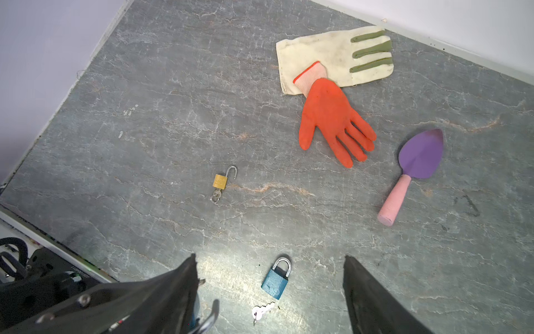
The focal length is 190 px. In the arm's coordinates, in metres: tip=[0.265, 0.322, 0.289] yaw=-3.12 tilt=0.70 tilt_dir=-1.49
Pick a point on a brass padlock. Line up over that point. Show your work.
Brass padlock: pixel (219, 182)
Going straight down, the gripper lands at: (274, 224)
Offset right in the image ≈ -0.109 m
Offset up in the image ≈ 0.074 m
Image right, in the arm's axes = (cos(yaw), sin(yaw)) = (cos(-3.12), sin(-3.12)) = (-1.000, -0.022)
Image up, in the arm's axes = (-sin(yaw), cos(yaw)) = (0.022, -1.000)
Move = offset right × image right + offset up × image up = -0.109 × (-1.000, -0.022) + 0.074 × (0.022, -1.000) = (0.111, -0.072) m
Target = tip + move = (0.265, 0.322) + (0.111, -0.072) = (0.376, 0.250) m
Length of the move = √(0.111² + (-0.072)²) = 0.132 m
Already lined up (within 0.02 m)? 0.132 ≥ 0.02, so no
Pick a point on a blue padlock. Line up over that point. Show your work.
Blue padlock: pixel (275, 282)
Going straight down, the gripper lands at: (274, 224)
Offset right in the image ≈ 0.000 m
Offset up in the image ≈ -0.091 m
Image right, in the arm's axes = (cos(yaw), sin(yaw)) = (cos(-3.12), sin(-3.12)) = (-1.000, -0.022)
Image up, in the arm's axes = (-sin(yaw), cos(yaw)) = (0.022, -1.000)
Move = offset right × image right + offset up × image up = 0.000 × (-1.000, -0.022) + (-0.091) × (0.022, -1.000) = (-0.002, 0.091) m
Target = tip + move = (0.265, 0.322) + (-0.002, 0.091) = (0.263, 0.413) m
Length of the move = √((-0.002)² + 0.091²) = 0.091 m
Already lined up (within 0.02 m)? 0.091 ≥ 0.02, so no
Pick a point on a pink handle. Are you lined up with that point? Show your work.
Pink handle: pixel (390, 209)
Going straight down, the gripper lands at: (274, 224)
Offset right in the image ≈ 0.203 m
Offset up in the image ≈ 0.026 m
Image right, in the arm's axes = (cos(yaw), sin(yaw)) = (cos(-3.12), sin(-3.12)) = (-1.000, -0.022)
Image up, in the arm's axes = (-sin(yaw), cos(yaw)) = (0.022, -1.000)
Move = offset right × image right + offset up × image up = 0.203 × (-1.000, -0.022) + 0.026 × (0.022, -1.000) = (-0.202, -0.030) m
Target = tip + move = (0.265, 0.322) + (-0.202, -0.030) = (0.063, 0.292) m
Length of the move = √((-0.202)² + (-0.030)²) = 0.204 m
Lined up (within 0.02 m)? 0.204 ≥ 0.02, so no
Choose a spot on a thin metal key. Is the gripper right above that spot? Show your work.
Thin metal key: pixel (258, 311)
Going straight down, the gripper lands at: (274, 224)
Offset right in the image ≈ -0.030 m
Offset up in the image ≈ -0.140 m
Image right, in the arm's axes = (cos(yaw), sin(yaw)) = (cos(-3.12), sin(-3.12)) = (-1.000, -0.022)
Image up, in the arm's axes = (-sin(yaw), cos(yaw)) = (0.022, -1.000)
Move = offset right × image right + offset up × image up = -0.030 × (-1.000, -0.022) + (-0.140) × (0.022, -1.000) = (0.027, 0.141) m
Target = tip + move = (0.265, 0.322) + (0.027, 0.141) = (0.292, 0.463) m
Length of the move = √(0.027² + 0.141²) = 0.144 m
Lined up (within 0.02 m)? 0.144 ≥ 0.02, so no
